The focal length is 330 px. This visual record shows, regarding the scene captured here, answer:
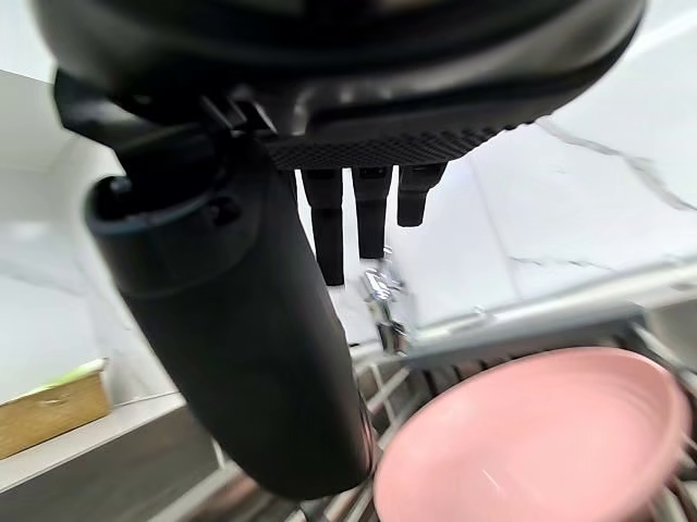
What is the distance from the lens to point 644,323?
0.227 m

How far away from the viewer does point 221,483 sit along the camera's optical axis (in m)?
0.199

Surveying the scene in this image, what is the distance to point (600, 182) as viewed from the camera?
366 mm

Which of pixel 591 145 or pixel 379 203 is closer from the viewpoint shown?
pixel 379 203

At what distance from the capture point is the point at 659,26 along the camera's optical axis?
1.075 ft

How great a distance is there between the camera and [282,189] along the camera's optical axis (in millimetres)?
54

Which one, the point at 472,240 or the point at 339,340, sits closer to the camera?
the point at 339,340

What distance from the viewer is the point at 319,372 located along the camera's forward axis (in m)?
0.063

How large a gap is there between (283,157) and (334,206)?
7.2cm

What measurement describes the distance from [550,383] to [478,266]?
0.231m

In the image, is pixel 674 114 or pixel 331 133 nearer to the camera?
pixel 331 133

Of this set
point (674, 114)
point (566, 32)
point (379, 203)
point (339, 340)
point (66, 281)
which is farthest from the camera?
point (66, 281)

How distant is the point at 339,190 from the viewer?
132 mm

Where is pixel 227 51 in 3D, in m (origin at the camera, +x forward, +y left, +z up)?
(0.040, 0.016, 0.027)

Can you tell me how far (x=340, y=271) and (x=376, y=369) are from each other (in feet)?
0.713

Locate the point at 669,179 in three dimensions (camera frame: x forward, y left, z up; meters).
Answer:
(0.336, -0.329, 0.091)

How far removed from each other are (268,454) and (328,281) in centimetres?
9.6

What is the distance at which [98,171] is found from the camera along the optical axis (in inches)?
31.90

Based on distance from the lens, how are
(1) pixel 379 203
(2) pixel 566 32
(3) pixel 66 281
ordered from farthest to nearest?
(3) pixel 66 281, (1) pixel 379 203, (2) pixel 566 32

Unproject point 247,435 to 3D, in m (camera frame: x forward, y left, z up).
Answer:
(0.065, 0.021, -0.034)

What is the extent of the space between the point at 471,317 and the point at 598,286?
0.148 metres

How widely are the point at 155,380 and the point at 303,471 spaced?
93.5 cm

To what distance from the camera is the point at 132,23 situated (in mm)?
38
